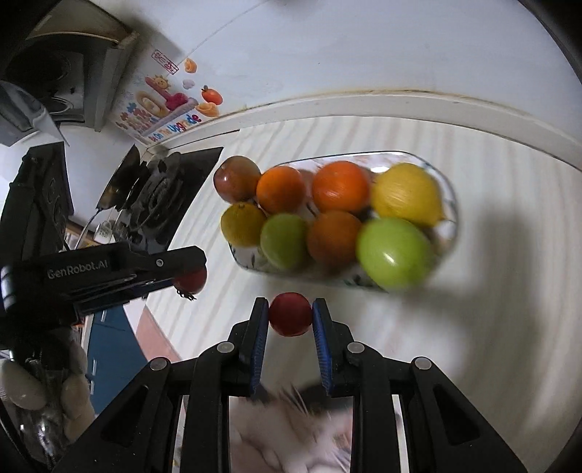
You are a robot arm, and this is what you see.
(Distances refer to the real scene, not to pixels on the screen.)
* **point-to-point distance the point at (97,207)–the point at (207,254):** 683 mm.
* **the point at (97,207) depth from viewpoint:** 625 mm.
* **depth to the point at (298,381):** 207 mm.
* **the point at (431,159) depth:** 220 mm.
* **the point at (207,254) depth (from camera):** 359 mm.
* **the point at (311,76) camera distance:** 278 mm.
